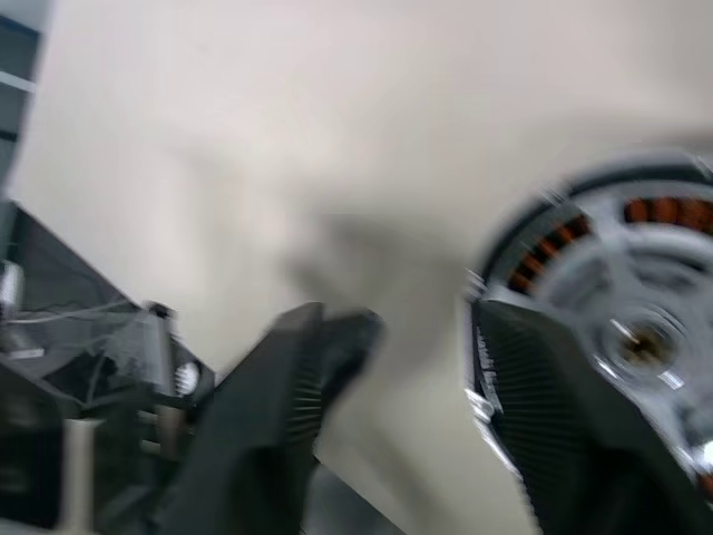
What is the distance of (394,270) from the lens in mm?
192

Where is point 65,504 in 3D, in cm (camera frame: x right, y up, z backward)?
(-7.6, -6.1, -11.1)

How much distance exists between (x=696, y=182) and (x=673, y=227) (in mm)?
12

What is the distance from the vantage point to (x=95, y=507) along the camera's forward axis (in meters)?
0.116

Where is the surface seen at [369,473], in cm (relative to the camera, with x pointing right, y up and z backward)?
(0.5, -8.9, -18.9)

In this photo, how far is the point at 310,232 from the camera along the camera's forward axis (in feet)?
0.745

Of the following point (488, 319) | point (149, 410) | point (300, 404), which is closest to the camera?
point (300, 404)

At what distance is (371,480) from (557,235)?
0.132 m

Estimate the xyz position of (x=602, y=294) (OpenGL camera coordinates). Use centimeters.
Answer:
(6.3, -0.7, -11.3)

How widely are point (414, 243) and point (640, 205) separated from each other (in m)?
0.092

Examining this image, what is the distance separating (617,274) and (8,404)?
16.0 centimetres

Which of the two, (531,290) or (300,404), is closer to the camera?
(300,404)

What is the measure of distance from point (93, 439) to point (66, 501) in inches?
0.61

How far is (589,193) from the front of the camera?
11.2cm

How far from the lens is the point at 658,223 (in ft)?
0.348

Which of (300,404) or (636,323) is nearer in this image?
(300,404)

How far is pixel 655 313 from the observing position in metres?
0.107

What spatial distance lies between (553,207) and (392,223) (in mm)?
88

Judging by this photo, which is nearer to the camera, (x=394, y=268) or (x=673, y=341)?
(x=673, y=341)

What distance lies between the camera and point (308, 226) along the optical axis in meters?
0.228

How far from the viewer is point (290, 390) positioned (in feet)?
0.218

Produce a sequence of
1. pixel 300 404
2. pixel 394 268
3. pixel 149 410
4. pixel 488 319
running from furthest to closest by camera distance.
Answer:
pixel 394 268, pixel 149 410, pixel 488 319, pixel 300 404

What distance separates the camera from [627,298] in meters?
0.110
